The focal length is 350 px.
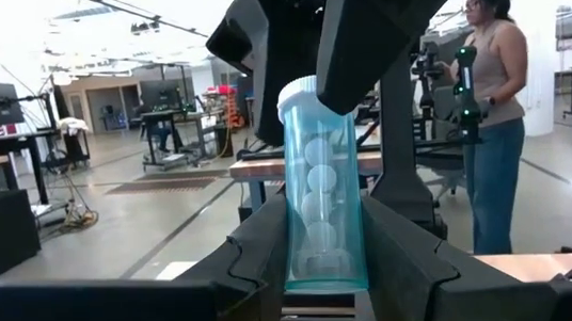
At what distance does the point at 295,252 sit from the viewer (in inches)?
3.67

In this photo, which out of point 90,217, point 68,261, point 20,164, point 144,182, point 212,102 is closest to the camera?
point 68,261

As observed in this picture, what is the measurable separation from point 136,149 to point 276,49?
252.87 inches

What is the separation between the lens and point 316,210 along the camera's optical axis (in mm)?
95

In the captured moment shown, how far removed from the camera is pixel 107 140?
575.6 cm

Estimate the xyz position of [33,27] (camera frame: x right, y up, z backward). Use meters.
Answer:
(-3.381, 1.790, -4.651)

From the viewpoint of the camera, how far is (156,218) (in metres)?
3.389

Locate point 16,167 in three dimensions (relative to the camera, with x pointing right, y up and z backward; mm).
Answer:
(-2928, -79, -3814)

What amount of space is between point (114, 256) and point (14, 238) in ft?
2.675

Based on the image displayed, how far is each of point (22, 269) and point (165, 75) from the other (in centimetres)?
343.2

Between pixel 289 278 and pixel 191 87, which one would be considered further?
pixel 191 87

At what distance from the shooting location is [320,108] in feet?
0.352

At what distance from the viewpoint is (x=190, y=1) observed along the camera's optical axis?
4.903m

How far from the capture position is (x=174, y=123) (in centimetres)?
545.4

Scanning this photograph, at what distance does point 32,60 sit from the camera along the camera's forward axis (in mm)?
4611

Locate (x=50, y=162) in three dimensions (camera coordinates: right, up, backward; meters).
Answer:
(-2.996, -0.025, -4.461)

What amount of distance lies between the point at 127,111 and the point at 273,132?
19.455 ft

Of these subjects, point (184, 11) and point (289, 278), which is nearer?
point (289, 278)

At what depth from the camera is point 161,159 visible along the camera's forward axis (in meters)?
5.417

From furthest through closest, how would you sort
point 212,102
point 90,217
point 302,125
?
point 212,102 > point 90,217 > point 302,125

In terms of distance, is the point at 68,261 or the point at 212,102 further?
the point at 212,102

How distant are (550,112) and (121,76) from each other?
618.0 centimetres

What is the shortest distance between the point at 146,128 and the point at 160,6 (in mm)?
1805
